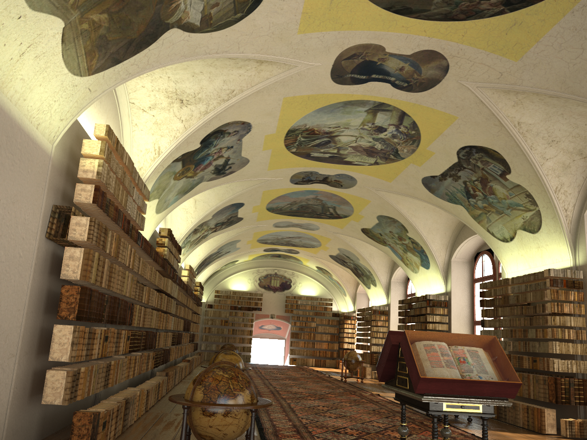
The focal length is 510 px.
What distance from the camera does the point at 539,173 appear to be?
12363 millimetres

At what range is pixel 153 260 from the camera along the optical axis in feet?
43.4

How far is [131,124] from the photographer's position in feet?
36.6

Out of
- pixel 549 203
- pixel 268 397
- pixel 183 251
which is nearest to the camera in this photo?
pixel 549 203

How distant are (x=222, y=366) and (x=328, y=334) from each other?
3049cm

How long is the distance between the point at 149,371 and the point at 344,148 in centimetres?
1039

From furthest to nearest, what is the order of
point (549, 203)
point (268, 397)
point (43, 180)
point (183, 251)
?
point (183, 251) > point (268, 397) > point (549, 203) > point (43, 180)

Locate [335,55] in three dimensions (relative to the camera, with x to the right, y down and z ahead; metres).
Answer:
(0.84, -3.51, 10.23)

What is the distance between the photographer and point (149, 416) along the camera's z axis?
35.0 feet

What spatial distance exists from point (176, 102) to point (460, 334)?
24.8 ft

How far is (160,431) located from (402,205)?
1270cm

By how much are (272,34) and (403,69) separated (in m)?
3.21

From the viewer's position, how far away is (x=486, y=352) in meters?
6.40

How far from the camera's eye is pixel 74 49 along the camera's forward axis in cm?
635

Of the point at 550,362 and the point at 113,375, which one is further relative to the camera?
the point at 550,362

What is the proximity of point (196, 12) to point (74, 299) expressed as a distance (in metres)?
4.55

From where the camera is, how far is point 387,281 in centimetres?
2809

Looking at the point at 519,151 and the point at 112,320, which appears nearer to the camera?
the point at 112,320

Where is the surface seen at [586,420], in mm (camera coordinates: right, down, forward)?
(6559, 4254, 11369)

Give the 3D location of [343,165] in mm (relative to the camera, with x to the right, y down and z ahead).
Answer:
(1639, -2146, 16800)

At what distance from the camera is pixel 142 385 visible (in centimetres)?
1192

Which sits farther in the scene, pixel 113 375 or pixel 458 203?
pixel 458 203

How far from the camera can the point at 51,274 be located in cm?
770
